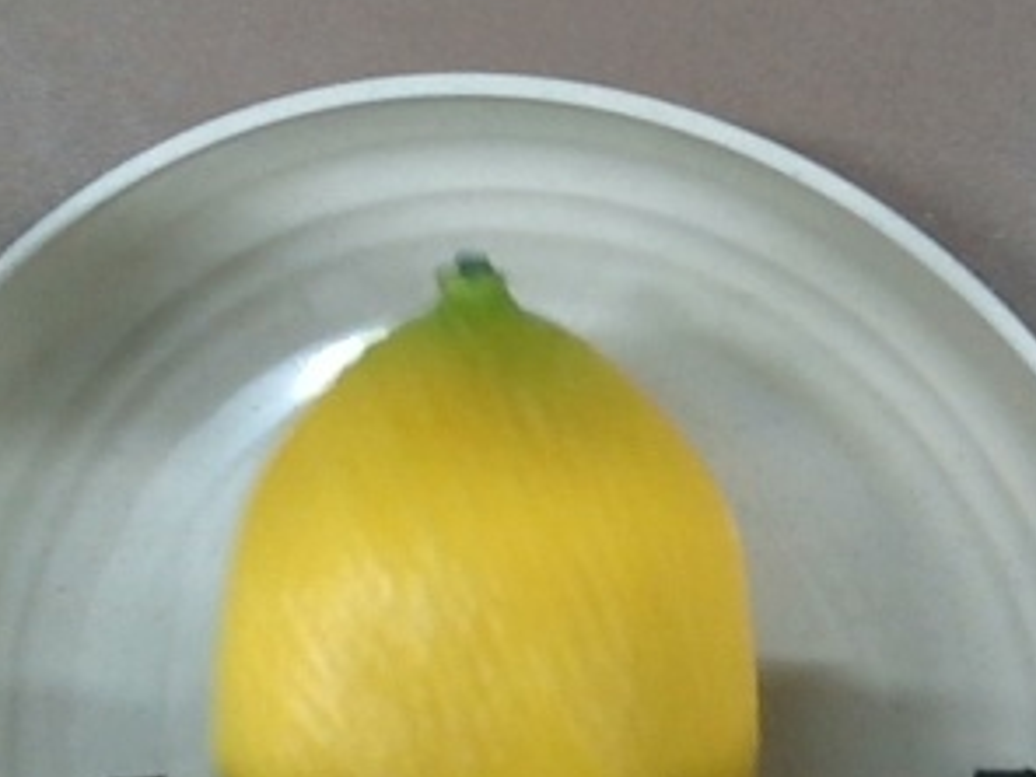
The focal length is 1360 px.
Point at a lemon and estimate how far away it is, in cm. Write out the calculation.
Position in the image: (491, 670)
Edges: (218, 654), (754, 654)
Size in pixels = 754 - 218 = 536 px
True size ≈ 5.6 cm
Depth = focal length · true size / size in pixels = 1360 · 5.6 / 536 = 14.2 cm
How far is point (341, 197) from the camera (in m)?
0.180
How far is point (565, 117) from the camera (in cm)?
17.0
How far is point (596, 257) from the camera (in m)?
0.182
